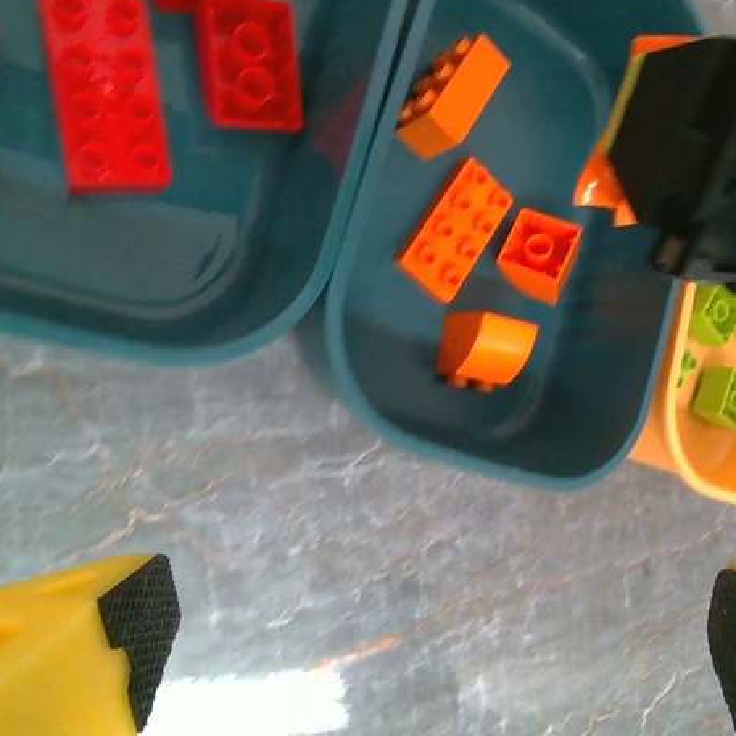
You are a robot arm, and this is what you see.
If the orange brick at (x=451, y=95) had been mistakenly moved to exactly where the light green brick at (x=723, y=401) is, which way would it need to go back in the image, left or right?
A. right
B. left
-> B
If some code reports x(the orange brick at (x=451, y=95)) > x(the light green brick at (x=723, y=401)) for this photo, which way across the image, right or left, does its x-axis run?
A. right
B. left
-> B
